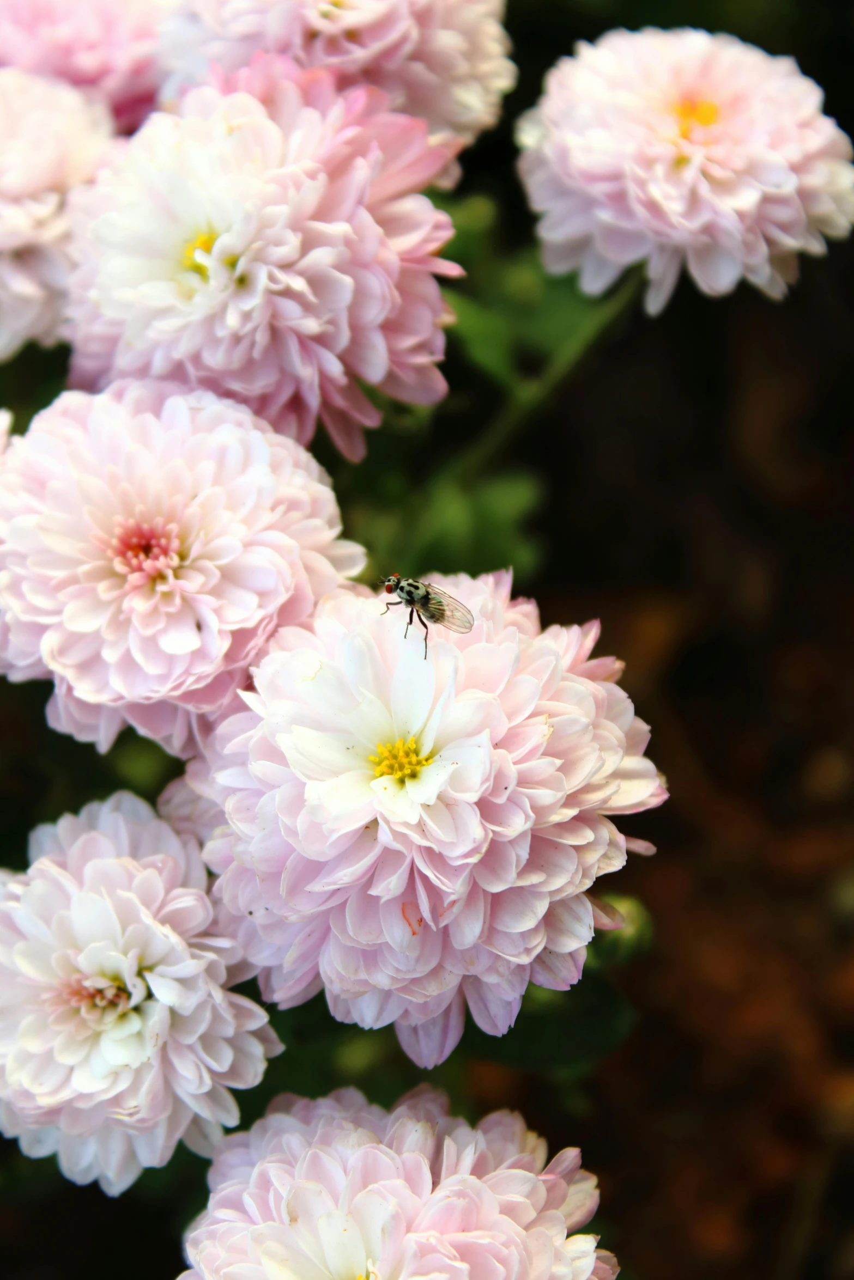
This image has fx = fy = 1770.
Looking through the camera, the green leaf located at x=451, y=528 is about 197 mm away.
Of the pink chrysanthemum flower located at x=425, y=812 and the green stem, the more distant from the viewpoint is the green stem.
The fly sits 140 mm from the camera.
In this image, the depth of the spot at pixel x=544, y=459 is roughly 260 mm.
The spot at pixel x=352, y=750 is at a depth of 140 mm.
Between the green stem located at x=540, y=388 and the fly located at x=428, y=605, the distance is 69 mm.
